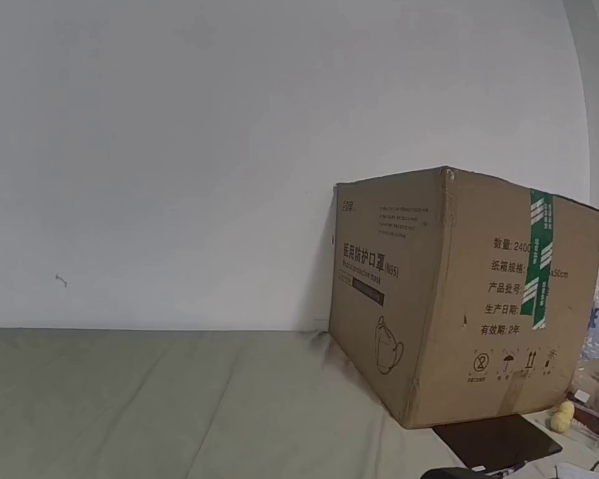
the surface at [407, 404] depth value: 63.6 cm
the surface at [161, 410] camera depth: 58.3 cm
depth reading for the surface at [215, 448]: 49.7 cm
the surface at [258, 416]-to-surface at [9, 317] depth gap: 32.4 cm
